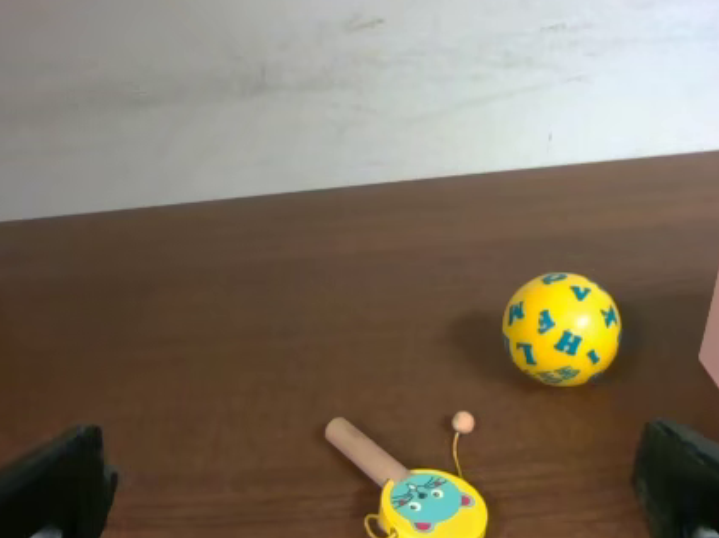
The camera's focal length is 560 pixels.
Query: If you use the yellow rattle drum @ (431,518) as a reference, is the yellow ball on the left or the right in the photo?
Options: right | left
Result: right
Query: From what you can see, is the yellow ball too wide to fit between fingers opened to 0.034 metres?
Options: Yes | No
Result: Yes
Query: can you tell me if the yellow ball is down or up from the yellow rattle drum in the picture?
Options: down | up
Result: up
